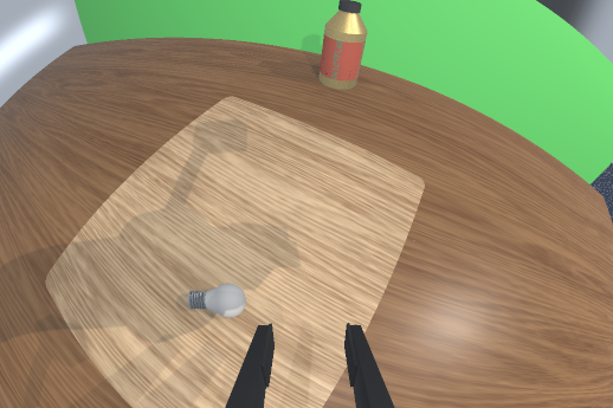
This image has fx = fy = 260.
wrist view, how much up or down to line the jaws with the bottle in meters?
0.20 m up.
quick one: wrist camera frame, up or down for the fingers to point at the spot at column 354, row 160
Up.
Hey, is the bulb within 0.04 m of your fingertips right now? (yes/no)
No.
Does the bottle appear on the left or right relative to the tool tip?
Right.
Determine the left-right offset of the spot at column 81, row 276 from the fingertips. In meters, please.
0.22 m to the left.
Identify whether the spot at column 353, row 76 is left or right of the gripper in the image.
Right.
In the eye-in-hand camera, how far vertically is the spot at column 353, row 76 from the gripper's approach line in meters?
0.17 m up.
